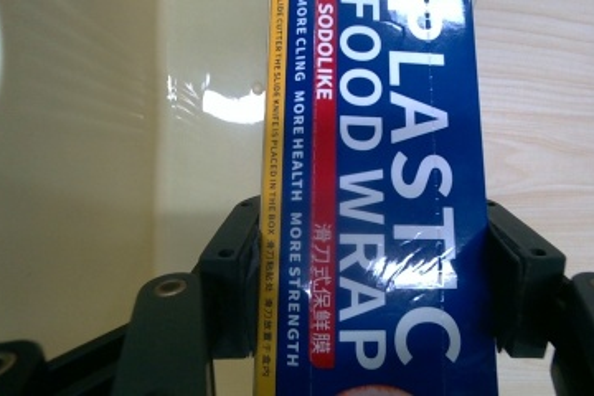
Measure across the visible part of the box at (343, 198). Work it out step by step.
Physical size ≈ 5.3 cm
Endpoints: (263, 198), (484, 198)
Size in the image = 484 − 263 = 221 px
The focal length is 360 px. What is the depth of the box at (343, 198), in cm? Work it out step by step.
Distance = focal length × physical size / size in the image = 360 × 5.3 / 221 = 8.6 cm
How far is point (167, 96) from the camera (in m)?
0.252
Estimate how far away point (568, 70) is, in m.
0.302
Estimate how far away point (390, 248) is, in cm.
8.3
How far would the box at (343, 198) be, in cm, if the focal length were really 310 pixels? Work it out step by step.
Distance = focal length × physical size / size in the image = 310 × 5.3 / 221 = 7.4 cm
